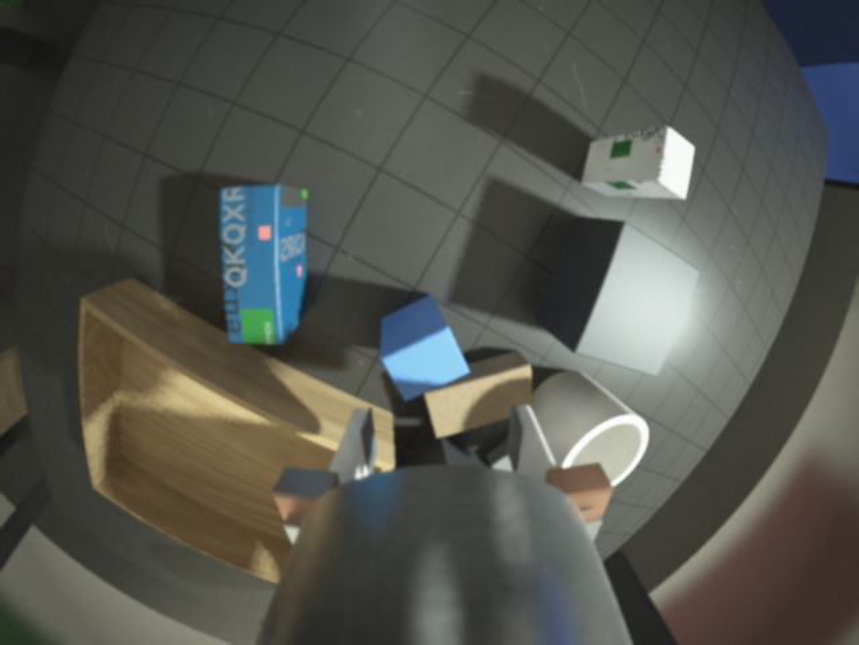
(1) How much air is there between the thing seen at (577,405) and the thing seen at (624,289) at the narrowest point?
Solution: 0.021 m
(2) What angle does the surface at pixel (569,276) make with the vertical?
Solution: 0°
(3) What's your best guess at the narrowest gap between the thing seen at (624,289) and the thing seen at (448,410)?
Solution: 0.020 m
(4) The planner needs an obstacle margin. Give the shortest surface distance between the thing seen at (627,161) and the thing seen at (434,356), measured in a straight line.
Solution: 0.108 m
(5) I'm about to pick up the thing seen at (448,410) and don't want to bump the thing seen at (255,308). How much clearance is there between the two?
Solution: 0.074 m
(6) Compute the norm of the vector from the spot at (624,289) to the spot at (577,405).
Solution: 0.069 m
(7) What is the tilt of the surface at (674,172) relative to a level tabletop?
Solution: 0°
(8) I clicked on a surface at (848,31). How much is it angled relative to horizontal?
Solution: 90°
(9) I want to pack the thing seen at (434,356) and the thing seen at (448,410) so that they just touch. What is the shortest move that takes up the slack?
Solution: 0.019 m
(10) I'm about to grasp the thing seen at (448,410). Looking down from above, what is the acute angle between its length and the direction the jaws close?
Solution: 11°
